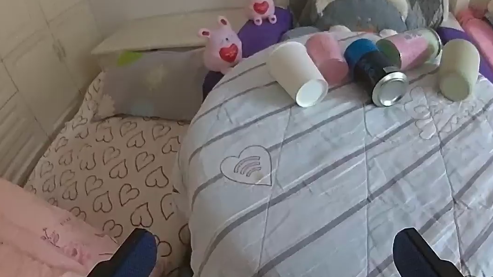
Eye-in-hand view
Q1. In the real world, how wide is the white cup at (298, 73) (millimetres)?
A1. About 61 millimetres

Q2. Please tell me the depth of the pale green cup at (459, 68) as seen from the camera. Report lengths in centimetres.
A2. About 37.5 centimetres

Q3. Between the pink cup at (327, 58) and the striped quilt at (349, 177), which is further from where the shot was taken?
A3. The pink cup

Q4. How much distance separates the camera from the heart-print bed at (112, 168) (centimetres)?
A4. About 95.8 centimetres

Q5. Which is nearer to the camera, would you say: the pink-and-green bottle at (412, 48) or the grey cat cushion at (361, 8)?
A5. The pink-and-green bottle

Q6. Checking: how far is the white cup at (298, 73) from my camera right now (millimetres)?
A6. About 398 millimetres

